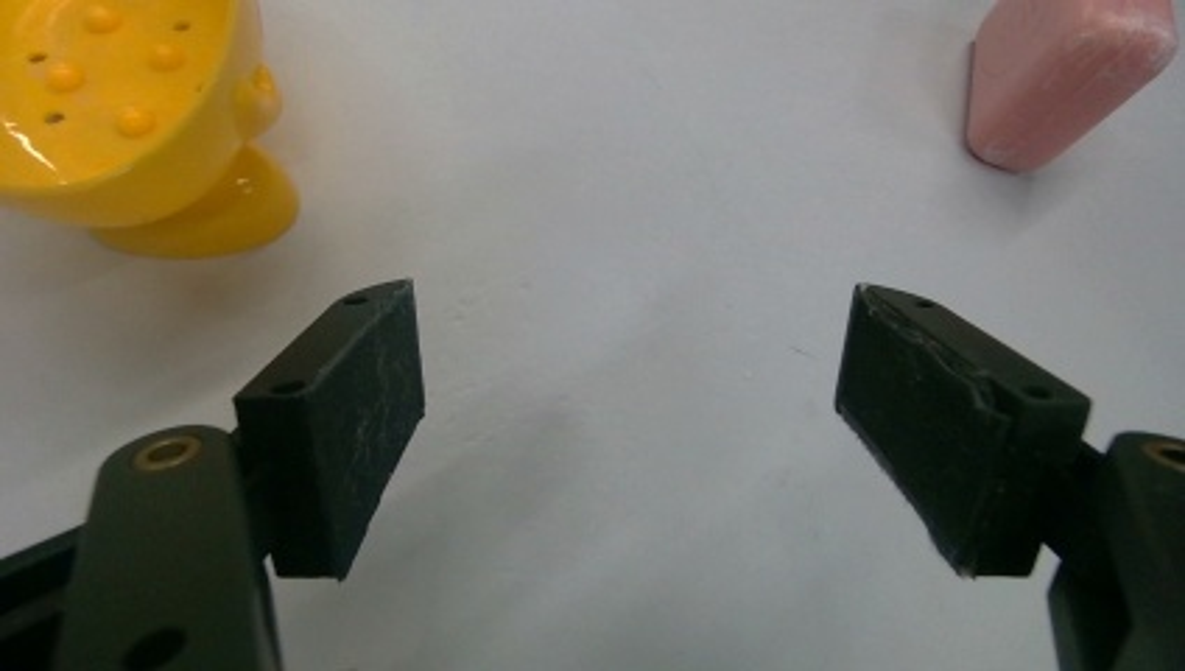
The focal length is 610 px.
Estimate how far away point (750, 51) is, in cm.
22.1
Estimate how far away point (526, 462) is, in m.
0.14
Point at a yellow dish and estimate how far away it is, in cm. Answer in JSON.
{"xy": [132, 118], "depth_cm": 13.7}
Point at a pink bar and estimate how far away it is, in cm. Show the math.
Position in the image: (1063, 74)
Endpoints: (968, 86), (1144, 86)
Apparent span = 1144 − 968 = 176 px
Actual span ≈ 5.4 cm
Distance = focal length × actual span / apparent span = 610 × 5.4 / 176 = 18.7 cm
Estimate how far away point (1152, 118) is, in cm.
23.8
